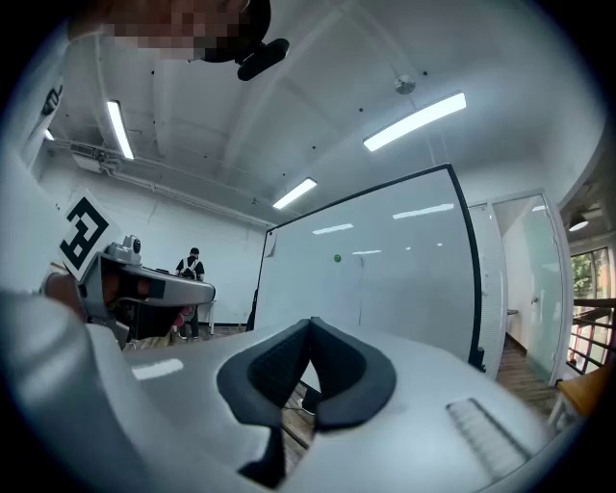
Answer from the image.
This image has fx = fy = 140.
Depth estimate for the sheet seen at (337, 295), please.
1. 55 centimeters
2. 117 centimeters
1

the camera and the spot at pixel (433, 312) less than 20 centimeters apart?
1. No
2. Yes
1

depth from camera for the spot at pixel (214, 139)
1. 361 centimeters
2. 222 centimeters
2

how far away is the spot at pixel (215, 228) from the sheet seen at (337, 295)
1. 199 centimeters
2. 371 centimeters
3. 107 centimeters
2

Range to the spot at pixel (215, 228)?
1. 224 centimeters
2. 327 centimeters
2

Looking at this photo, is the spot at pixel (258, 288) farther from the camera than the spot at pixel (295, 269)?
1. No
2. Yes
2

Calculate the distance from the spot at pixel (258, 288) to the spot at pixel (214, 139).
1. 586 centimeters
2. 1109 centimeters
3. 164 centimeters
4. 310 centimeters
4

